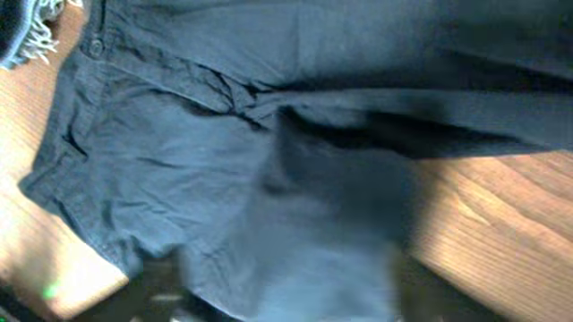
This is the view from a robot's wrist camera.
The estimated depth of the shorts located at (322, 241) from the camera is 24.9 cm.
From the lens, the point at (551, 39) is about 21.6 cm away.
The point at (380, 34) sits 24.3 cm from the camera.
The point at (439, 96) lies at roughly 23.6 cm from the camera.
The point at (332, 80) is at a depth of 25.7 cm.
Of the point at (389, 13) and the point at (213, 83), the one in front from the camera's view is the point at (389, 13).
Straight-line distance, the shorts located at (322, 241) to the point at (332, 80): 14.1 cm.
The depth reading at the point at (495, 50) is 22.6 cm.
